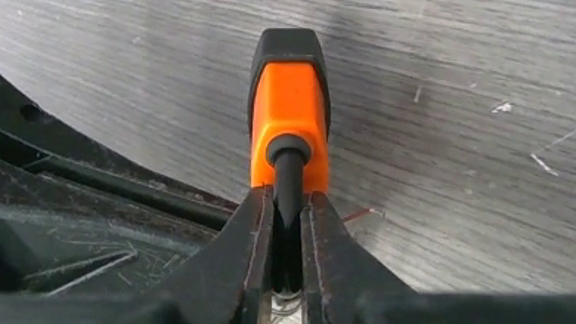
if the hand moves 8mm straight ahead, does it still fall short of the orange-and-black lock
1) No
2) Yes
2) Yes
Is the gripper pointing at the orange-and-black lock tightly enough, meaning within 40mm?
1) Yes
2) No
1) Yes
